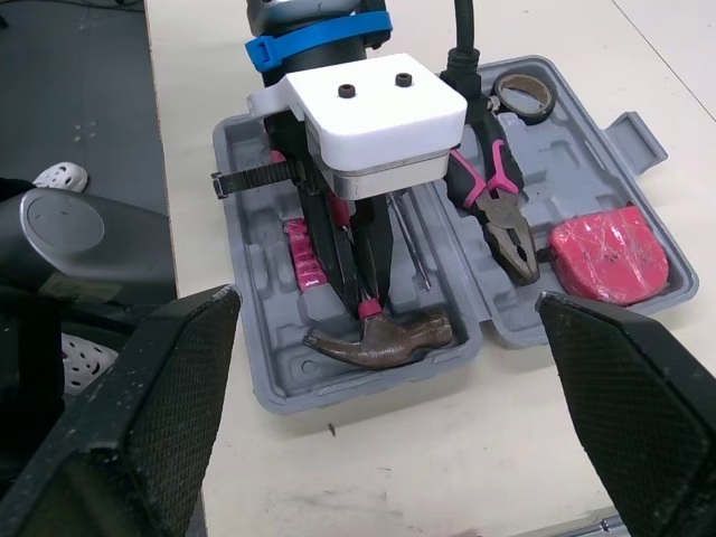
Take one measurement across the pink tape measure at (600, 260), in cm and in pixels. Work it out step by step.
Actual size: about 6.0 cm
Edges: (555, 272), (662, 246)
Size in pixels = sqrt((662 - 555)^2 + (272 - 246)^2) = 110 px
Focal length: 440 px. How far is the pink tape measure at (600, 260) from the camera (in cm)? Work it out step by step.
Distance = focal length * actual size / size in pixels = 440 * 6.0 / 110 = 24.0 cm
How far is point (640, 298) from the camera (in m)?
0.230
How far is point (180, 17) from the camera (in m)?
0.365
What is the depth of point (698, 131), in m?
0.310
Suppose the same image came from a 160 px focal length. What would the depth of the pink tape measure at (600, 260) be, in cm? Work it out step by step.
Distance = focal length * actual size / size in pixels = 160 * 6.0 / 110 = 8.7 cm
